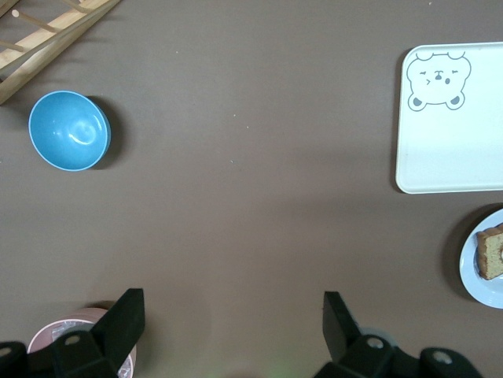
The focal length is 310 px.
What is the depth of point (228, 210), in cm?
60.5
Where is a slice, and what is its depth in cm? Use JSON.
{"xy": [490, 239], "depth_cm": 57.2}
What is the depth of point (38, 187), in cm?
59.3
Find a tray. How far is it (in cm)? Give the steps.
Pixel: (449, 151)
Edge pixels: (449, 45), (449, 191)
Size in the image = 191 - 45 = 146 px
Actual size ≈ 27.0 cm
Distance = focal length · actual size / size in the image = 310 · 27.0 / 146 = 57.3 cm
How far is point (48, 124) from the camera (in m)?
0.538
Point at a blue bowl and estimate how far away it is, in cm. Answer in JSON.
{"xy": [68, 127], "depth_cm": 55.7}
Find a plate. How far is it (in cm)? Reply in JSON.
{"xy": [488, 291], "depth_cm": 61.6}
